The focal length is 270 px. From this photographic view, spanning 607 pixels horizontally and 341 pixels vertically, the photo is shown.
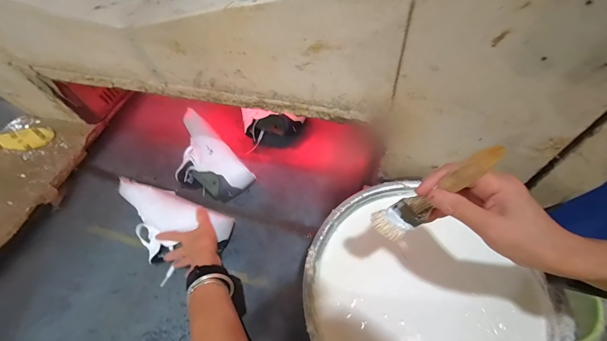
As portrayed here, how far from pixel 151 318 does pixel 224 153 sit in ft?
1.167

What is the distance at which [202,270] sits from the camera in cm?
39.7

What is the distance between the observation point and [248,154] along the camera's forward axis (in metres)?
0.696

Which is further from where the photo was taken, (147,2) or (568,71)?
(147,2)

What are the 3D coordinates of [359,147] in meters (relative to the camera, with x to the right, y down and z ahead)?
(0.126, -0.052, 0.608)

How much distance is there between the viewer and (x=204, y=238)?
466mm

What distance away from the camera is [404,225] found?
0.981 feet

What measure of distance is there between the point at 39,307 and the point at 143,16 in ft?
1.995

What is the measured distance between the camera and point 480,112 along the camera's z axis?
1.117 feet

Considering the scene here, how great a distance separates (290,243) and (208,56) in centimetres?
37.2

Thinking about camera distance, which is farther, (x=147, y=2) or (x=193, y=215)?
(x=193, y=215)

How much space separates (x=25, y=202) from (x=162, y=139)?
34.4 centimetres

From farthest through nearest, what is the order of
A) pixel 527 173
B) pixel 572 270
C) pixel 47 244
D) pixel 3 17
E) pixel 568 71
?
pixel 47 244
pixel 3 17
pixel 527 173
pixel 568 71
pixel 572 270

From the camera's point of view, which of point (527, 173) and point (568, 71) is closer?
point (568, 71)

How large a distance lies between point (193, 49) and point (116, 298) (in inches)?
20.19

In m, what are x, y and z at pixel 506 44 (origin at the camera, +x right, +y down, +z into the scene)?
(0.199, -0.124, 0.266)

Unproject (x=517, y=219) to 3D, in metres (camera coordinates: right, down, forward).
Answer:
(0.181, 0.041, 0.230)

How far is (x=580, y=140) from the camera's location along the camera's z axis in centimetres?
32.9

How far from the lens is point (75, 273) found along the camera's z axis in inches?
23.47

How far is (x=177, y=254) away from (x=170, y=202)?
107 mm

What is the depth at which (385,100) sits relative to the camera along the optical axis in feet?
1.210

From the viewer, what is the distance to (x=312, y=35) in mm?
324

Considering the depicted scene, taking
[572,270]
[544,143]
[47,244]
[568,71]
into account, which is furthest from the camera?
[47,244]
